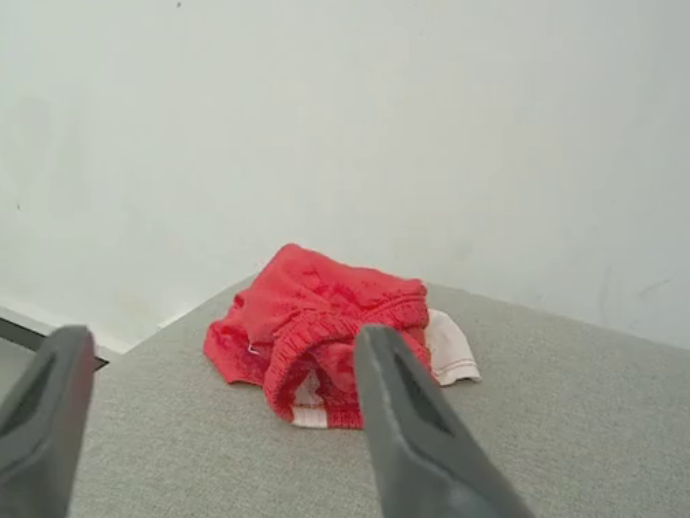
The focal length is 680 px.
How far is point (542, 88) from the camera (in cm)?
63.2
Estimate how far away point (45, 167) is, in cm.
101.5
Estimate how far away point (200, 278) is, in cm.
93.3
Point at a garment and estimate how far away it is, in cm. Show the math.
Location: (278, 344)
Opposite edges: (321, 427), (367, 269)
Size in pixels = √((367 - 321)² + (427 - 269)²) = 165 px
Real size ≈ 9.3 cm
Distance from the camera = focal length × real size / size in pixels = 680 × 9.3 / 165 = 38.3 cm
